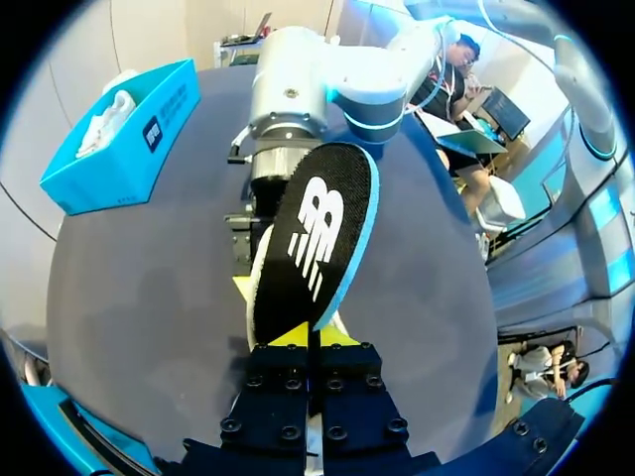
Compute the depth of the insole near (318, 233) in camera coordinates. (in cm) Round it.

11

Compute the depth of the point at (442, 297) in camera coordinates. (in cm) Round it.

29

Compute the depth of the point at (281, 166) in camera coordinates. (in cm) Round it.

15

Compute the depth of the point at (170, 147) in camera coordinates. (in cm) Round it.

32

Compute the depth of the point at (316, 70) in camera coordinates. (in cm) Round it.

19

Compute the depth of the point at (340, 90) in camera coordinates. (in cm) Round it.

21

